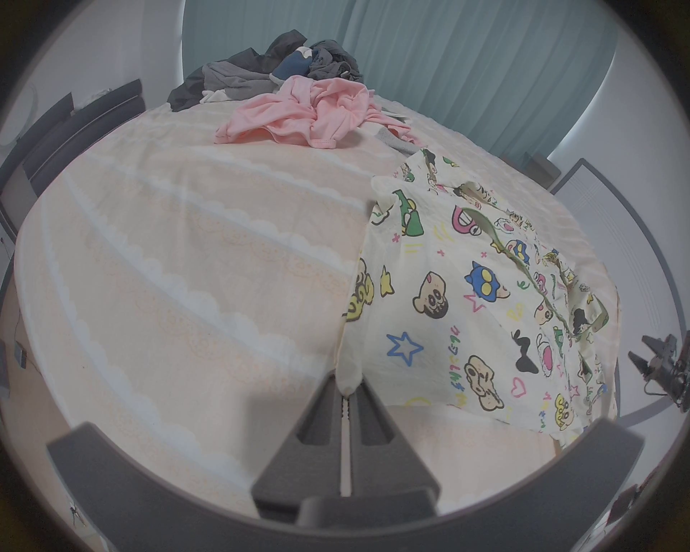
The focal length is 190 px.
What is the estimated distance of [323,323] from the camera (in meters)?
0.12

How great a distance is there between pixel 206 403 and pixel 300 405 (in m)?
0.06

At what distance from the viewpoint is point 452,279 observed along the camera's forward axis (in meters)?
0.15

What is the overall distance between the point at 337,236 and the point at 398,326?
88mm

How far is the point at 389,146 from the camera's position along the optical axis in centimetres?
30.0

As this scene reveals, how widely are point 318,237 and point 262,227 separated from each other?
4.8 centimetres

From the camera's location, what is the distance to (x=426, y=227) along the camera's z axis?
0.553 feet

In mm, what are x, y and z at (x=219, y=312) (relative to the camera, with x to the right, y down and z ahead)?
(-79, 23, 103)

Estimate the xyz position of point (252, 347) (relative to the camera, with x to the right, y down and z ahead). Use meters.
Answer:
(-0.054, 0.042, 0.099)

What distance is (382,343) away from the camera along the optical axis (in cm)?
11.1

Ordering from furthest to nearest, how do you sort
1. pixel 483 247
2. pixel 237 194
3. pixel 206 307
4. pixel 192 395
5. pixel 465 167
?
pixel 465 167, pixel 483 247, pixel 237 194, pixel 206 307, pixel 192 395

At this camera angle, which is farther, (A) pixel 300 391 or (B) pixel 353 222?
(B) pixel 353 222

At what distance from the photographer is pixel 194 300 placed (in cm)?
10.1

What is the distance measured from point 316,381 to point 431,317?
90 millimetres

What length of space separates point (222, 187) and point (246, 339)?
0.15 metres

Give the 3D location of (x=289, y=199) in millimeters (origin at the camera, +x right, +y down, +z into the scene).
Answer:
(-52, -73, 168)

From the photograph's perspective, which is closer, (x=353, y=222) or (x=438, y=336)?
(x=438, y=336)

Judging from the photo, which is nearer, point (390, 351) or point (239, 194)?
point (390, 351)

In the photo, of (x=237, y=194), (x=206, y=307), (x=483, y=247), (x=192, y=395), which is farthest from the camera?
(x=483, y=247)

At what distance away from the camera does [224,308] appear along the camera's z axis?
10.5cm

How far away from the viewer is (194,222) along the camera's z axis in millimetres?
129

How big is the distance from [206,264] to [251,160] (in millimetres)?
151

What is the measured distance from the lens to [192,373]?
0.08m
